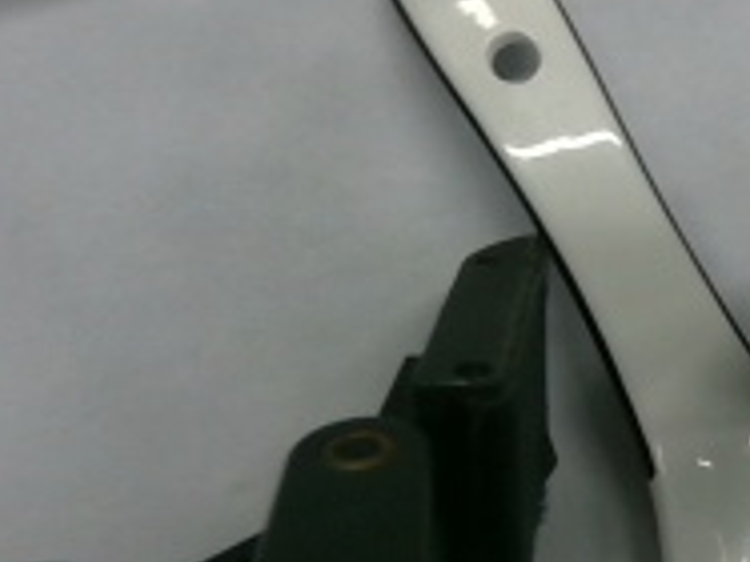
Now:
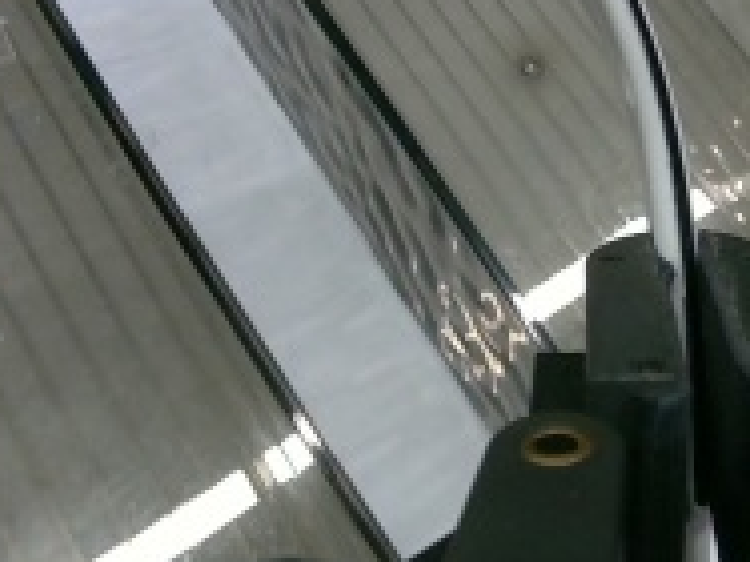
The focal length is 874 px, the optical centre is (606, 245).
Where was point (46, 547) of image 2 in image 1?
out of view
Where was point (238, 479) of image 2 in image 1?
out of view
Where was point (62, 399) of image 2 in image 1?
out of view
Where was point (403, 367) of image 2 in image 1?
out of view
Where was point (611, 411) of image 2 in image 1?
on the gripper
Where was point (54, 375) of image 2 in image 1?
out of view
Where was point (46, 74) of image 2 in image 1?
out of view
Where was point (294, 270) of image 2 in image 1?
out of view
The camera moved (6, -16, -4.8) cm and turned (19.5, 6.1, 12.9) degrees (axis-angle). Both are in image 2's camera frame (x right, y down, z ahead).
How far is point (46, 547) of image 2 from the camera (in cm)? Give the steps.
In image 1: out of view, so can't triangulate
Depth by eye: about 19.7 cm
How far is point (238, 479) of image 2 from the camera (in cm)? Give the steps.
In image 1: out of view, so can't triangulate
Depth by eye: about 21.4 cm
